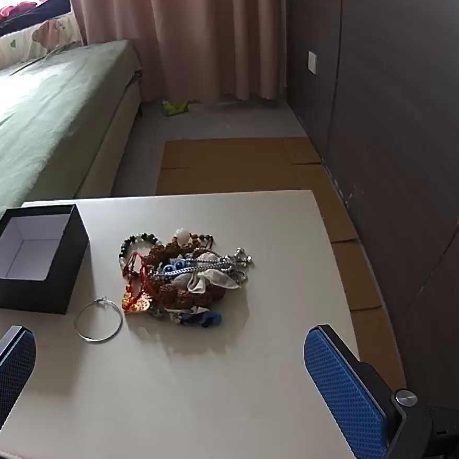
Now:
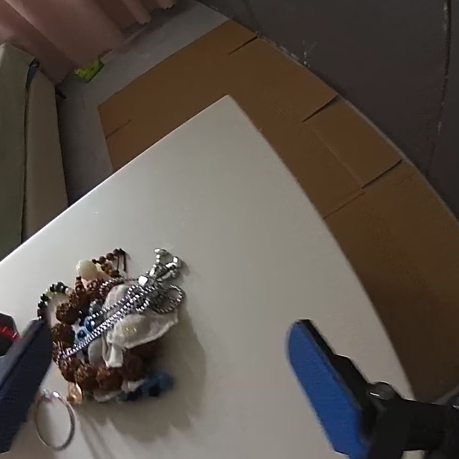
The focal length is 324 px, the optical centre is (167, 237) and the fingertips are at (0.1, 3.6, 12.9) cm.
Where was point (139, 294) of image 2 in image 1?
[225, 262]
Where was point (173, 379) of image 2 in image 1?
[222, 321]
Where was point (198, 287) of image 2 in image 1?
[257, 278]
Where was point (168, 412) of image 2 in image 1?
[209, 340]
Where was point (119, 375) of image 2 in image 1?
[194, 300]
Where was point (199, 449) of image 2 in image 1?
[225, 373]
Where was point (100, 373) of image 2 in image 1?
[181, 293]
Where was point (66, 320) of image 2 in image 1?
[158, 256]
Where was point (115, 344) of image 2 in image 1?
[206, 278]
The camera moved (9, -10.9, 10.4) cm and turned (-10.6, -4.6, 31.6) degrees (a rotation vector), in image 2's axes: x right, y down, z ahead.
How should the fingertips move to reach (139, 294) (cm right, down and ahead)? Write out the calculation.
Match in image 1: (225, 262)
Lens distortion: small
With the camera's turn undone = (225, 262) rotated by (10.6, 4.6, -31.6) degrees = (240, 162)
Parallax in y = 162 - 294 = -132 px
Pixels from centre = 162 - 237 = -75 px
Depth = (focal length * move down - pixels from centre * move ahead) / parallax = (324 * (-10.9) - (-75) * 10.4) / (-132) = (-3531.6 - (-780)) / (-132) = -2751.6 / (-132) = 20.8 cm
Right of the camera = (x - centre x) * depth / focal length = (139 - 167) * 20.8 / 324 = -1.8 cm
Down from the camera = (y - centre y) * depth / focal length = (294 - 237) * 20.8 / 324 = 3.7 cm
From the fingertips = (right, down, depth) - fingertips = (-1.8, 3.7, 20.8) - (0.1, 3.6, 12.9) = (-1.9, 0.1, 7.9) cm
Between the fingers? no
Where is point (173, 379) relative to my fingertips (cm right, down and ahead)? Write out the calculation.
Match in image 1: (222, 321)
Lens distortion: noticeable, but triangulation still works here
With the camera's turn undone = (222, 321) rotated by (10.6, 4.6, -31.6) degrees = (267, 215)
Parallax in y = 215 - 379 = -164 px
Pixels from centre = 215 - 237 = -22 px
Depth = (focal length * move down - pixels from centre * move ahead) / parallax = (324 * (-10.9) - (-22) * 10.4) / (-164) = (-3531.6 - (-228.8)) / (-164) = -3302.8 / (-164) = 20.1 cm
Right of the camera ≈ 0.4 cm
Down from the camera ≈ 9.5 cm
From the fingertips = (right, down, depth) - fingertips = (0.4, 9.5, 20.1) - (0.1, 3.6, 12.9) = (0.3, 5.9, 7.2) cm
Between the fingers? no
